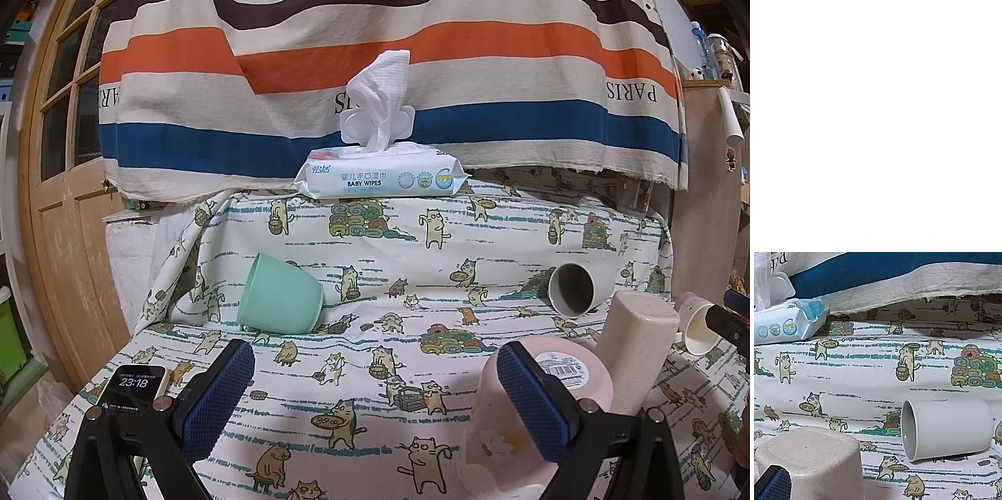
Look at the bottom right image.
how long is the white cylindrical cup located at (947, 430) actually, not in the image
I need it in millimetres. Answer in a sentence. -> In the real world, the longest dimension of the white cylindrical cup located at (947, 430) is about 135 mm.
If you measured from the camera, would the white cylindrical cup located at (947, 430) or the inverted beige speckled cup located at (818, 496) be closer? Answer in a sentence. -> Measured from the camera, the closer of the white cylindrical cup located at (947, 430) and the inverted beige speckled cup located at (818, 496) is the inverted beige speckled cup.
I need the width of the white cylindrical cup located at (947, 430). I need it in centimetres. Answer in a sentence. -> In reality, the white cylindrical cup located at (947, 430) is 7.4 cm wide.
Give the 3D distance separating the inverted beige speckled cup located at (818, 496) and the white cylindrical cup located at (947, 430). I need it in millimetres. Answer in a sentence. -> Between the inverted beige speckled cup located at (818, 496) and the white cylindrical cup located at (947, 430), the distance is 207 mm.
